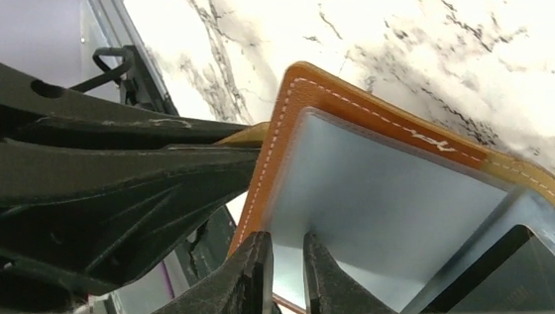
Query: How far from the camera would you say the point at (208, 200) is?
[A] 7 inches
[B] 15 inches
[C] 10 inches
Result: A
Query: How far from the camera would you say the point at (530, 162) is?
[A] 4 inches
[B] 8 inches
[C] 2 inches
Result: A
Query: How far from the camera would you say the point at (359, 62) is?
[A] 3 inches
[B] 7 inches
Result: B
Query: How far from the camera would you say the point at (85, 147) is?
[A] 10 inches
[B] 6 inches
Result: B
